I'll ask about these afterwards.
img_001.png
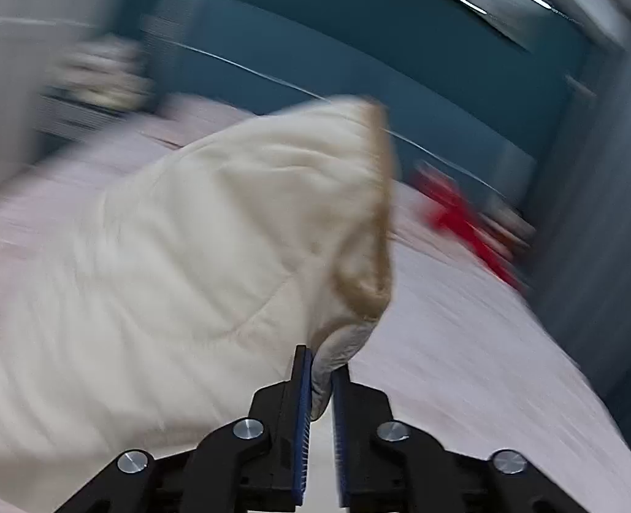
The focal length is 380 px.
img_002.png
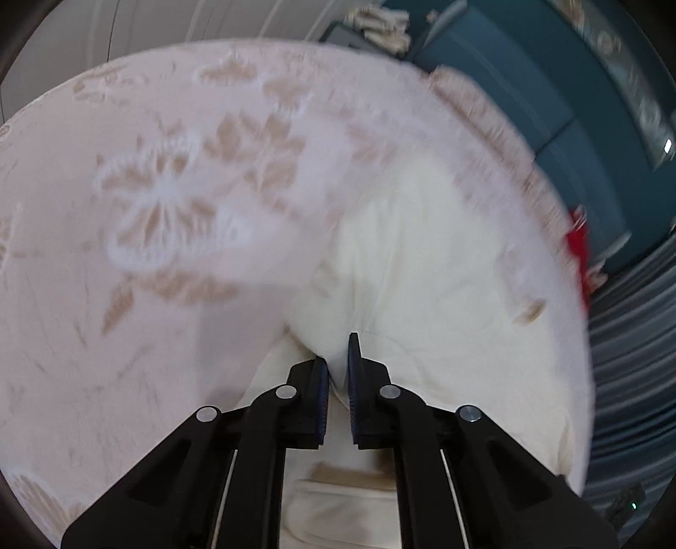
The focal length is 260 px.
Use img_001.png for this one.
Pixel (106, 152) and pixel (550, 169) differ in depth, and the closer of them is pixel (106, 152).
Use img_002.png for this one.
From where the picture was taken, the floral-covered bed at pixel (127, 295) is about 4 inches away.
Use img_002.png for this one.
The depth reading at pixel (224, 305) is 5 inches.
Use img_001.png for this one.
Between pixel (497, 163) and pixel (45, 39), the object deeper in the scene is pixel (497, 163).
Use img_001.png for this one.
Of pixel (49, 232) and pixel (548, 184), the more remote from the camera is pixel (548, 184).
